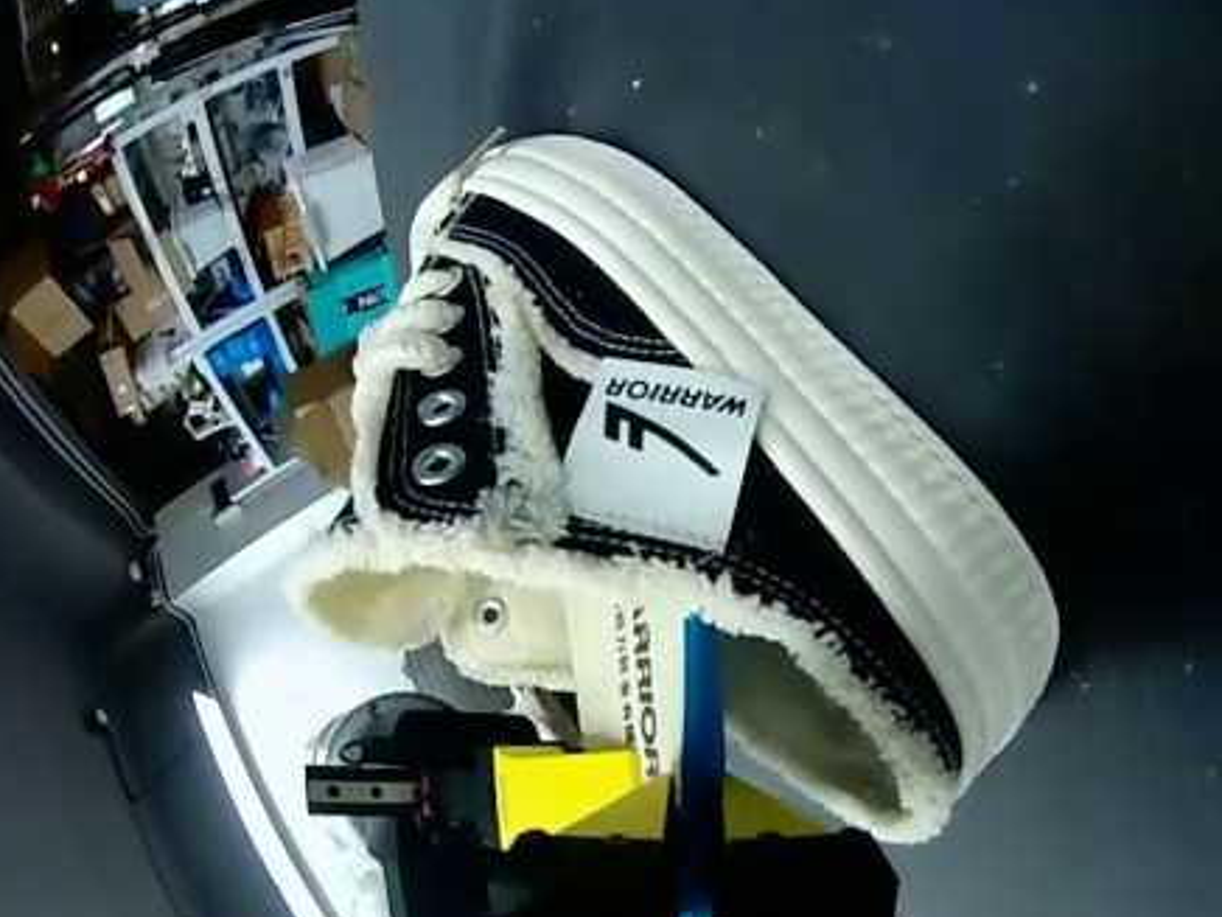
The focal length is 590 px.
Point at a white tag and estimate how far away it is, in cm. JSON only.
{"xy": [660, 444], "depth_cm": 11.0}
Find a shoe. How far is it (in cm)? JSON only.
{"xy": [873, 590], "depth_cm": 10.3}
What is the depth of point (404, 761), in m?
0.185
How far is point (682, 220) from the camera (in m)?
0.133
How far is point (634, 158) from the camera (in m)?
0.142
